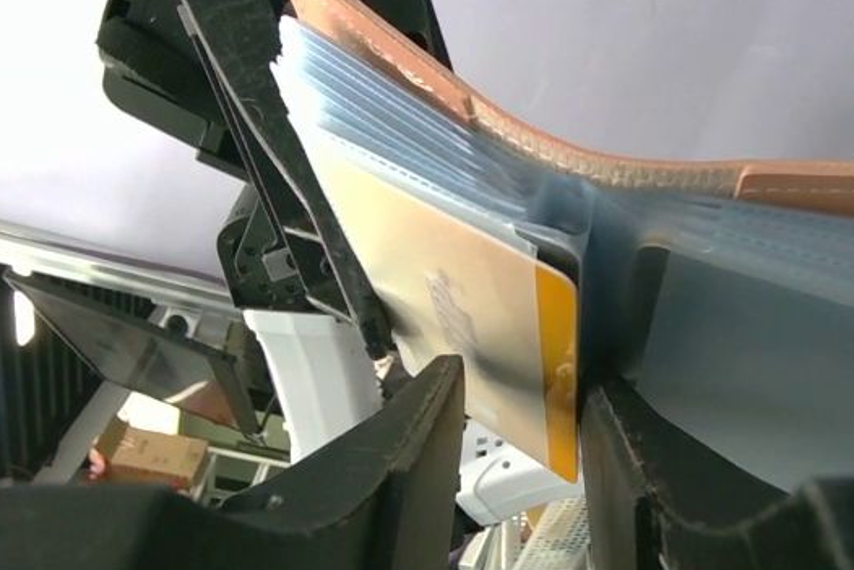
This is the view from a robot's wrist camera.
* **distance, fingertips to the sleeves at <827, 359>:** 6.4 cm
* **the orange-edged credit card at <478, 310> L-R distance from jaws:** left by 0.7 cm
